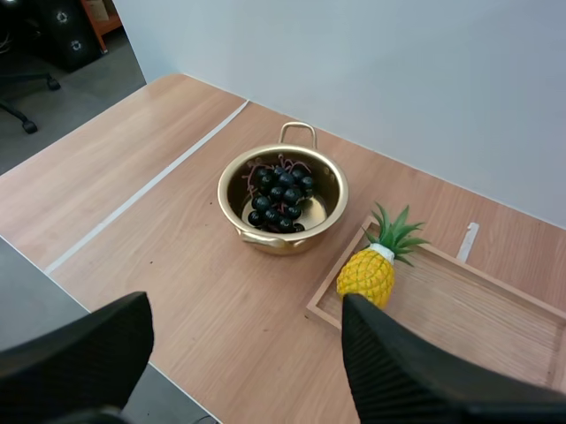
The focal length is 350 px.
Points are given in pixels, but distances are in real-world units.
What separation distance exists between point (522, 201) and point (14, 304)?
1521 mm

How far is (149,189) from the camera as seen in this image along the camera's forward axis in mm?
534

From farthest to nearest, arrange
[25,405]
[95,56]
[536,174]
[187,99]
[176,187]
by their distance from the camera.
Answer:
[95,56]
[187,99]
[176,187]
[536,174]
[25,405]

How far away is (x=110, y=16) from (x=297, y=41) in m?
2.279

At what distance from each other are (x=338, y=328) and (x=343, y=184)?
0.578 feet

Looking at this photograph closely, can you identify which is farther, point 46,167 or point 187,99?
point 187,99

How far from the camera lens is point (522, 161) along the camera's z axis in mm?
448

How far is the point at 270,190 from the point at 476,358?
318mm

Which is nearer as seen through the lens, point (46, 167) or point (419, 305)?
point (419, 305)

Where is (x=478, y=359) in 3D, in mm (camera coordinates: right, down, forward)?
(208, 157, 367)

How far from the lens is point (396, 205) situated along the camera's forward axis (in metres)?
0.510

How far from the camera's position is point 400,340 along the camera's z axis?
8.0 cm

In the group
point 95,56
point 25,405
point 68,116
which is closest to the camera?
point 25,405

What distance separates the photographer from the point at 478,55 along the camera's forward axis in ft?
1.281

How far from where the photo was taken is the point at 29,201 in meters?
0.521

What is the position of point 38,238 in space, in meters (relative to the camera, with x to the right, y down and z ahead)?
(-0.349, 0.033, 0.481)

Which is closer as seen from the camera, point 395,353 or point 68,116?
point 395,353

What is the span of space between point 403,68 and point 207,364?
44.0 cm

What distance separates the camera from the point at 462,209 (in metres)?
0.502

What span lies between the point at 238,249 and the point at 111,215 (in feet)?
0.656

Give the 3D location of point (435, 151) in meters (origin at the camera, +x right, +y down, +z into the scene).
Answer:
(0.225, -0.095, 0.515)

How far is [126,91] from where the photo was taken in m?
1.932

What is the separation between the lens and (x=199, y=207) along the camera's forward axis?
51.2cm
